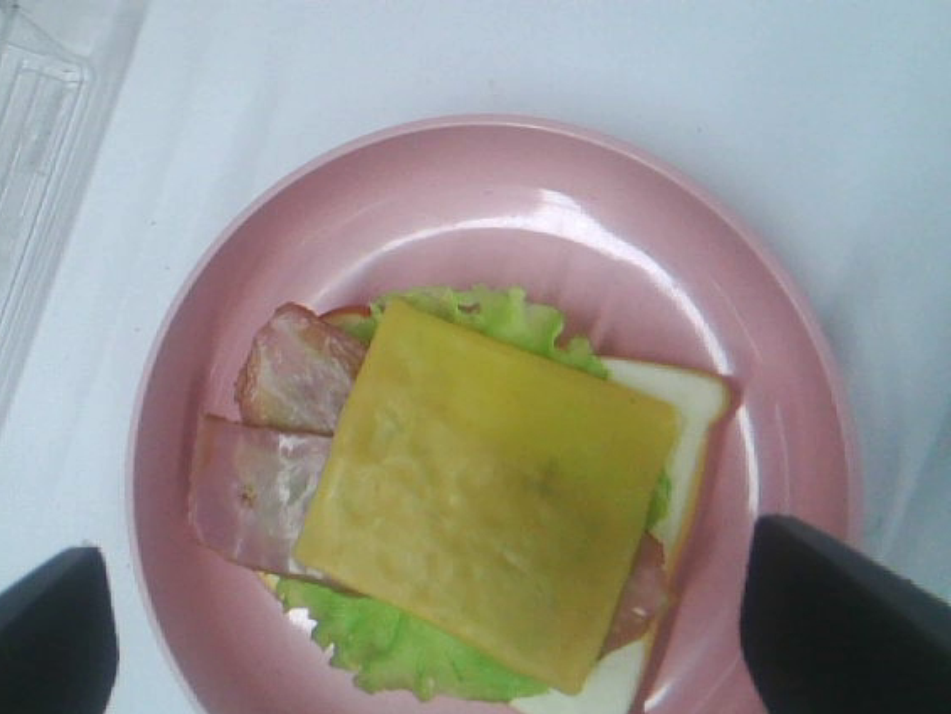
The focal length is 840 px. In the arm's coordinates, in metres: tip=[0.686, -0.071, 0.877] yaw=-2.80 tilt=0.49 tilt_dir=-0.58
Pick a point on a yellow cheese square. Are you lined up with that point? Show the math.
Yellow cheese square: pixel (492, 470)
Spot straight below the gripper: (522, 501)
Error right in the picture: about -0.008 m
Error up in the picture: about 0.007 m
Picture right, in the arm's axes = (cos(yaw), sin(yaw)) = (cos(-2.80), sin(-2.80)) = (-0.942, -0.335)
Picture up, in the arm's axes = (-sin(yaw), cos(yaw)) = (0.335, -0.942)
Move = error right * picture right + error up * picture up = -0.008 * (-0.942, -0.335) + 0.007 * (0.335, -0.942) = (0.010, -0.004) m
Goal = tip + move = (0.686, -0.071) + (0.010, -0.004) = (0.696, -0.075) m
Distance to move = sqrt(0.010^2 + (-0.004)^2) = 0.011 m
Lined up (within 0.02 m)? 0.011 < 0.02, so yes
